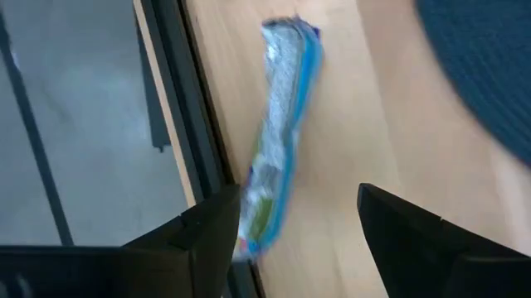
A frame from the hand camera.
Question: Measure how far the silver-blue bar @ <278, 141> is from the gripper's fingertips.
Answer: about 1.6 inches

